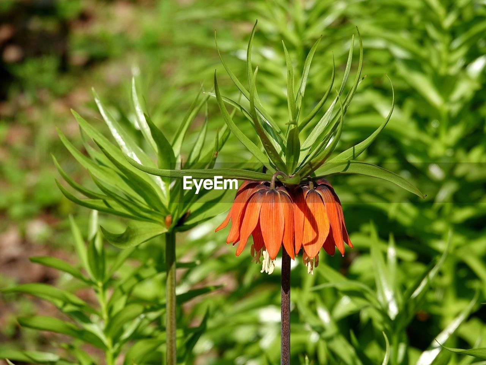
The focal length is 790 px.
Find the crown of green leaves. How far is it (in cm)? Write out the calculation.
Location: (289, 137)
Edge pixels: (127, 151), (384, 127)
Span in pixels = √((384 - 127)² + (151 - 127)²) = 258 px
Physical span ≈ 19.1 cm
Distance = focal length · physical span / span in pixels = 790 · 19.1 / 258 = 58.5 cm
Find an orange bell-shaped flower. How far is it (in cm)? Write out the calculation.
Location: (261, 219)
Edge pixels: (246, 181), (275, 258)
Span in pixels = √((275 - 246)² + (258 - 181)²) = 82 px
Physical span ≈ 6.0 cm
Distance = focal length · physical span / span in pixels = 790 · 6.0 / 82 = 57.8 cm
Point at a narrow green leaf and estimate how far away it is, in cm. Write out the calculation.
Location: (203, 173)
Edge pixels: (126, 158), (270, 177)
Span in pixels = √((270 - 126)² + (177 - 158)²) = 145 px
Physical span ≈ 10.2 cm
Distance = focal length · physical span / span in pixels = 790 · 10.2 / 145 = 55.6 cm
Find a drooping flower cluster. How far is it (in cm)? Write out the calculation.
Location: (286, 221)
Edge pixels: (225, 218), (345, 225)
Span in pixels = √((345 - 225)² + (225 - 218)²) = 120 px
Physical span ≈ 8.8 cm
Distance = focal length · physical span / span in pixels = 790 · 8.8 / 120 = 57.9 cm
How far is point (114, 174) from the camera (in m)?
0.69
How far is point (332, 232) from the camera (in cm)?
60.3
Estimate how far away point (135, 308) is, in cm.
75.8
